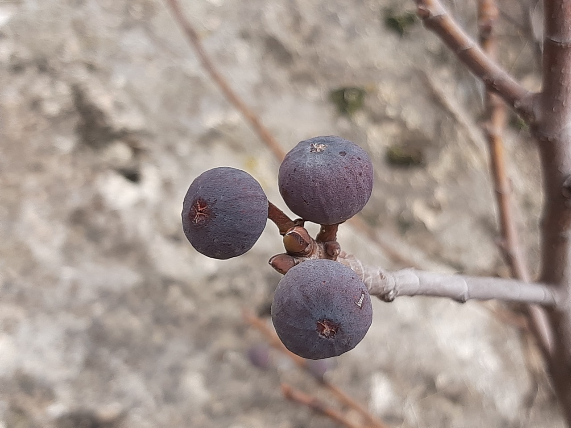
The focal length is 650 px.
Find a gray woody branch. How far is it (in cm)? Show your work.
Position in the image: (446, 285)
Opposite edges: (337, 259), (558, 297)
Size in the image = sqrt((558 - 337)^2 + (297 - 259)^2) = 224 px
Physical size: about 6.9 cm
Distance from the camera = focal length * physical size / size in the image = 650 * 6.9 / 224 = 20.0 cm
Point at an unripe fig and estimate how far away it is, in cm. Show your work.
Position in the image: (321, 309)
Opposite edges: (281, 340), (359, 279)
Size in the image = sqrt((359 - 281)^2 + (340 - 279)^2) = 99 px
Physical size: about 2.6 cm
Distance from the camera = focal length * physical size / size in the image = 650 * 2.6 / 99 = 17.1 cm
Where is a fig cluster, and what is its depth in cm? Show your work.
Position in the image: (315, 197)
Opposite edges: (245, 171), (344, 351)
Size in the image = sqrt((344 - 245)^2 + (351 - 171)^2) = 205 px
Physical size: about 5.5 cm
Distance from the camera = focal length * physical size / size in the image = 650 * 5.5 / 205 = 17.4 cm
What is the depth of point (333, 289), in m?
0.167
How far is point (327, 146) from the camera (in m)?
0.180
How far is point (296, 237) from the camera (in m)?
0.182
